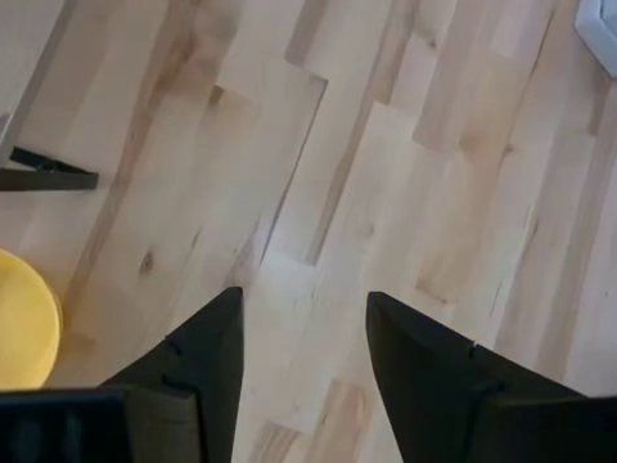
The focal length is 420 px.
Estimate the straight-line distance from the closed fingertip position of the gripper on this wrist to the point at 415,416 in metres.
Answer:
0.039

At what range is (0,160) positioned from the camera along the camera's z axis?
17.0 centimetres

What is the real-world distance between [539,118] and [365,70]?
0.586ft

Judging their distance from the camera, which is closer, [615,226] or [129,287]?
[129,287]

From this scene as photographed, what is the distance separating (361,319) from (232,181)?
0.520ft

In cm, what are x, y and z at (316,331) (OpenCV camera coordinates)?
(0.6, 8.3, 34.6)

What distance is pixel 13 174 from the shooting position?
0.601 feet

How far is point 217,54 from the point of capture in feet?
1.125

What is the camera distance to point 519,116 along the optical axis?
0.412m

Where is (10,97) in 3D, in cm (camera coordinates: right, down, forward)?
(-12.9, -5.8, 16.9)

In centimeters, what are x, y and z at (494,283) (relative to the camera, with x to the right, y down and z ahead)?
(16.7, 4.7, 39.1)

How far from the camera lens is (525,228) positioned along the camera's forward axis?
403mm

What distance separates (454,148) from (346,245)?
137mm

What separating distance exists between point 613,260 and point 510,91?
19.2cm

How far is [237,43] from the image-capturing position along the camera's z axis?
0.348 m

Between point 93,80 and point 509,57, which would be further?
point 509,57

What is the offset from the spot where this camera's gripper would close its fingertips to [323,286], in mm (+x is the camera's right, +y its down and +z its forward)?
(11, 26, 240)

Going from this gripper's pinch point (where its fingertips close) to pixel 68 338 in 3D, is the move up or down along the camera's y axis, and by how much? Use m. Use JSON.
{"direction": "down", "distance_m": 0.061}

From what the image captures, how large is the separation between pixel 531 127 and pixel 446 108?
0.294 ft

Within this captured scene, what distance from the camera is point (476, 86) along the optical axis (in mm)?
402

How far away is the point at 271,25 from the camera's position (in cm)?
35.7

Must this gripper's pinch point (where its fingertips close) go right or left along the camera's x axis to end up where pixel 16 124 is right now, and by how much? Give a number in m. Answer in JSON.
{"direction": "left", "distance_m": 0.129}

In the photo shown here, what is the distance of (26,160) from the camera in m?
0.296
